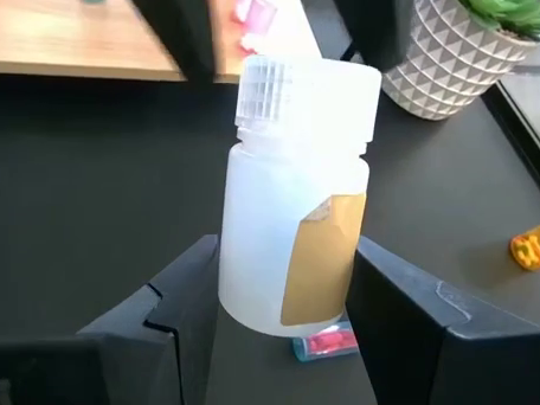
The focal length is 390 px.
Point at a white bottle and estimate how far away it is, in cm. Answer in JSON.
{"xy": [293, 192], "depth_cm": 7.8}
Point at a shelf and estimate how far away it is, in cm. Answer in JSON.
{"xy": [31, 38], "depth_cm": 29.5}
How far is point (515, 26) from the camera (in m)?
0.369
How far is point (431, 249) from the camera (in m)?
0.375
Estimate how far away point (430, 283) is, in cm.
7.4
